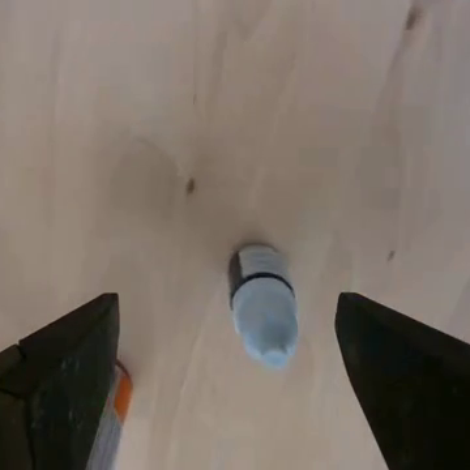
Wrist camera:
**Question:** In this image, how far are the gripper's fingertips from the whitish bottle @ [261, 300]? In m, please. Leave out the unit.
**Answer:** 0.016

